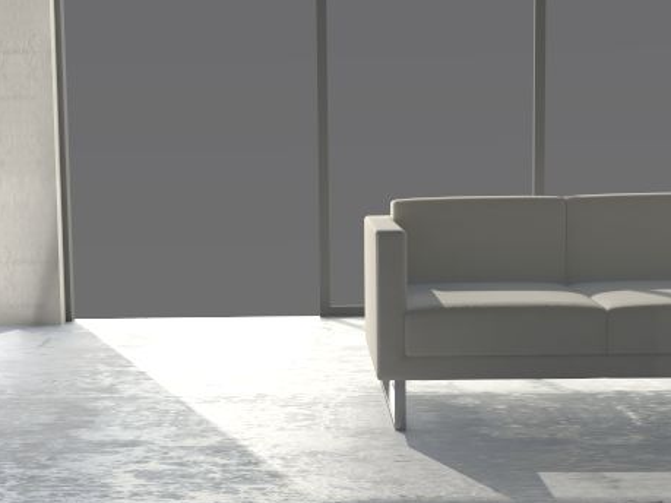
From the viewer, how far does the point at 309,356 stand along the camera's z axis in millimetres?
5205

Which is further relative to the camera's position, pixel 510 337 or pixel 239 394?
pixel 239 394

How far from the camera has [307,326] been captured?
6039 mm

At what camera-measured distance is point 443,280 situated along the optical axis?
4.40 meters

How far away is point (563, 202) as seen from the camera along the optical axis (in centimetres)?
439

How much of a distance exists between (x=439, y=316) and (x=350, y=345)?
1.69 meters

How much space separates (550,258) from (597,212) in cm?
21

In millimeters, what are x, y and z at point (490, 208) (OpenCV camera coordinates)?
(509, -141, 4378)

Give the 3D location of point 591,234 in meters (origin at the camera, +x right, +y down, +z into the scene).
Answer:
(0.84, -0.05, 4.39)

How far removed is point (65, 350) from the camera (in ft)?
17.7

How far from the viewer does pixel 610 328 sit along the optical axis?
3.81 metres

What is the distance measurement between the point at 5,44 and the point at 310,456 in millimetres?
3320

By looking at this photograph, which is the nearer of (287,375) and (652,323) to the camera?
(652,323)

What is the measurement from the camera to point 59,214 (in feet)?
20.3

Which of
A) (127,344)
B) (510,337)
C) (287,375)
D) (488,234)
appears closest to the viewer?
(510,337)

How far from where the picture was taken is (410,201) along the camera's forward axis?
4.38m

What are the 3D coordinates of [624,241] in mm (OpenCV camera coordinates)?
(947, -29, 4395)

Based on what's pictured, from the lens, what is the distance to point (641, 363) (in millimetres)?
3833

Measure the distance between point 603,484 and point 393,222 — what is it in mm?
1226

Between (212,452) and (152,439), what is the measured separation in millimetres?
250

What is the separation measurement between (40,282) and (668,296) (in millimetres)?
3276

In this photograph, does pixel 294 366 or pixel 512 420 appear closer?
pixel 512 420

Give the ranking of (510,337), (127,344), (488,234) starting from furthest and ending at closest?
1. (127,344)
2. (488,234)
3. (510,337)
